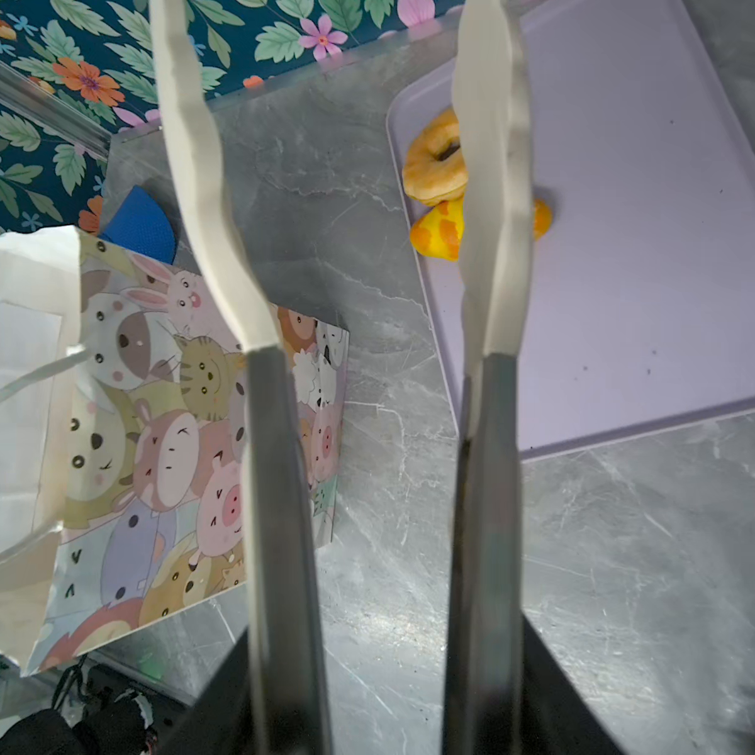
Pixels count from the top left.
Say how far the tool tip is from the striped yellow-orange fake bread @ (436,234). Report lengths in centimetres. ~33.8 centimetres
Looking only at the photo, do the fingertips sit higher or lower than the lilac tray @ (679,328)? lower
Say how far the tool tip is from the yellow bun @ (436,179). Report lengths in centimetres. ~35.4 centimetres
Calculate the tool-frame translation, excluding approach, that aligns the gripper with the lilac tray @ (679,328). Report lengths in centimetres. right 23.0 centimetres; down 3.7 centimetres
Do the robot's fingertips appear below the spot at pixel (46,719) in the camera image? no
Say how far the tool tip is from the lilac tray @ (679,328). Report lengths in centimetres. ~33.5 centimetres
